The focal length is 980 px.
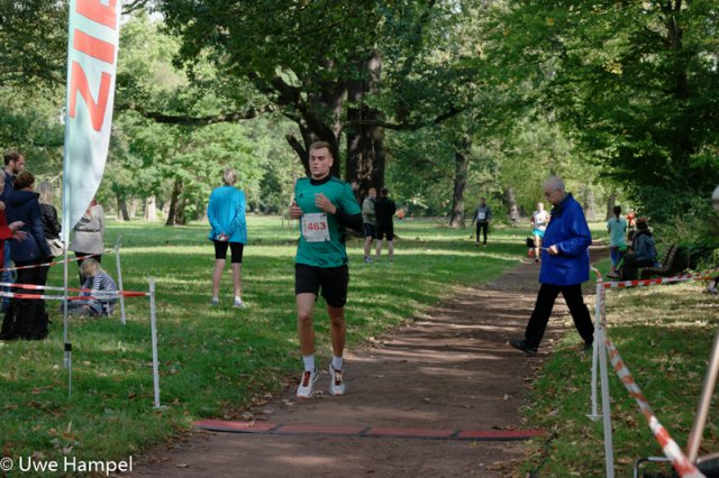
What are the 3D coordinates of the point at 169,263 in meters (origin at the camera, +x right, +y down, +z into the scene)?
(-4.66, 0.59, 23.92)

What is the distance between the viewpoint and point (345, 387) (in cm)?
908

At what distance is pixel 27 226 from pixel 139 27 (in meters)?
56.9

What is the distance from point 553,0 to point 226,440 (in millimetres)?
20812

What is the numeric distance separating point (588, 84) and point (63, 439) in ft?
77.9

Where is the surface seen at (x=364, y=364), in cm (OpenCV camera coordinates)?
(6, 137, 1069)

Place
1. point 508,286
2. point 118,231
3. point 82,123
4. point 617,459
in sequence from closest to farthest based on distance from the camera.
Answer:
1. point 617,459
2. point 82,123
3. point 508,286
4. point 118,231

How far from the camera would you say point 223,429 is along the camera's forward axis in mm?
7352

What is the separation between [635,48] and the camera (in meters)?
26.3

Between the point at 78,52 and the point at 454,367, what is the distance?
509 centimetres

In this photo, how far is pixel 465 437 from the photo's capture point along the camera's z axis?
7.09m

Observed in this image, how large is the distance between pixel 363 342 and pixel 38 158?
39.6m

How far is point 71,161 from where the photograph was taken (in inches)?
316

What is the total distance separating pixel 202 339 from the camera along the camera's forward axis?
36.4 feet

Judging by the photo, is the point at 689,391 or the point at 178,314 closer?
the point at 689,391

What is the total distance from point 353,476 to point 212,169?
63740 millimetres

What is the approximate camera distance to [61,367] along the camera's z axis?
895 centimetres

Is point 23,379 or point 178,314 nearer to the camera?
point 23,379

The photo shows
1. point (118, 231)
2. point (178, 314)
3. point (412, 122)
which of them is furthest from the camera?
point (118, 231)

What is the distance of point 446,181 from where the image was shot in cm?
7425

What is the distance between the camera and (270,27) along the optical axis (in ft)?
48.4

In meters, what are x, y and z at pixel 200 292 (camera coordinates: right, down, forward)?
(-2.65, 0.89, 16.30)

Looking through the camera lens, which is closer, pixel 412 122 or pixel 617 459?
pixel 617 459
